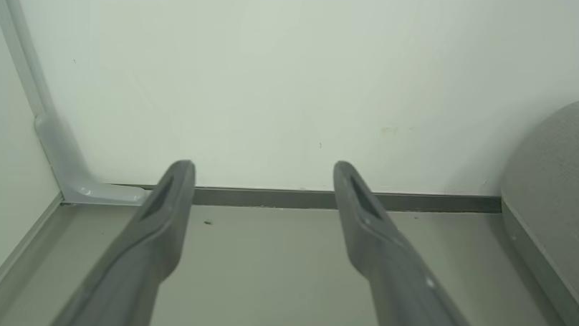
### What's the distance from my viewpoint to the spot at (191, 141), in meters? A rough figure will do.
About 0.68 meters from the camera.

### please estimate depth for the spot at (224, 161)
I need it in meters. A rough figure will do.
Its depth is about 0.71 meters.

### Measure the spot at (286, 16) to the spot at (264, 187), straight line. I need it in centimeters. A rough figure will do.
I'd say 35 centimeters.

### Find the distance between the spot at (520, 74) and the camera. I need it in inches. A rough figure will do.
Close to 24 inches.

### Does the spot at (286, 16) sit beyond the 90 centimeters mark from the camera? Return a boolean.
false

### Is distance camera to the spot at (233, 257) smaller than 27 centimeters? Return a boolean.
false

